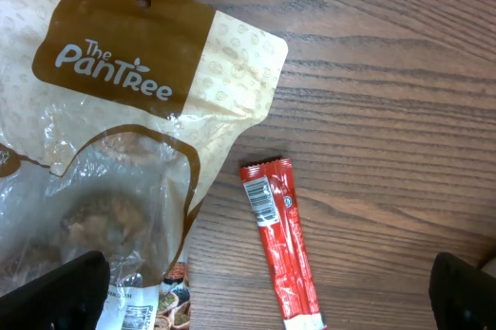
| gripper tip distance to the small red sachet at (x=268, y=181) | 0.10 m |
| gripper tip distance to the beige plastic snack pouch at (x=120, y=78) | 0.11 m |
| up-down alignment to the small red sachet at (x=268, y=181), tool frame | 0.03 m down |
